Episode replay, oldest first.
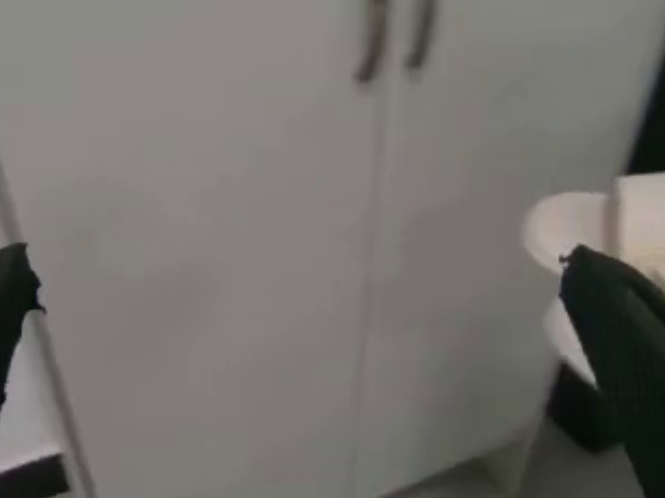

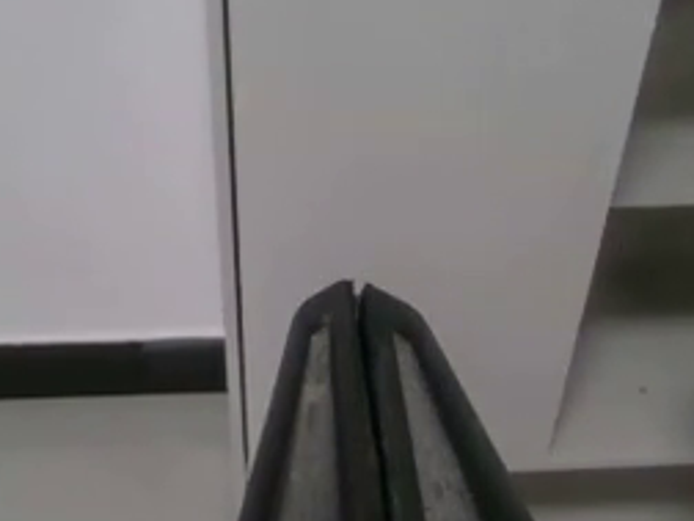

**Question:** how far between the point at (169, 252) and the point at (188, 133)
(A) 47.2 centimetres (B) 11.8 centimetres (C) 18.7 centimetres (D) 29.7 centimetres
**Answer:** (B) 11.8 centimetres

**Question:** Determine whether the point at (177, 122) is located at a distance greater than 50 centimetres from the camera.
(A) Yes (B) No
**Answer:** (A) Yes

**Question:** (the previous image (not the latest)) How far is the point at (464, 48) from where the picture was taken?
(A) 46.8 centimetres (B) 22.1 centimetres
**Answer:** (A) 46.8 centimetres

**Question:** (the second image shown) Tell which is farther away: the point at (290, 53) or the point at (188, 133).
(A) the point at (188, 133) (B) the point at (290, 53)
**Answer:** (A) the point at (188, 133)

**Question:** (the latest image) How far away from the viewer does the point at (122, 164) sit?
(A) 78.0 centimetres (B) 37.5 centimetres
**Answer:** (A) 78.0 centimetres

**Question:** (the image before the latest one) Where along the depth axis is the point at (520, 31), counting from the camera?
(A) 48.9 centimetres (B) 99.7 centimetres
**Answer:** (A) 48.9 centimetres

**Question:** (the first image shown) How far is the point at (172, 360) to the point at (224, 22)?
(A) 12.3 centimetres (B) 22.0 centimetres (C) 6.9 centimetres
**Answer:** (B) 22.0 centimetres

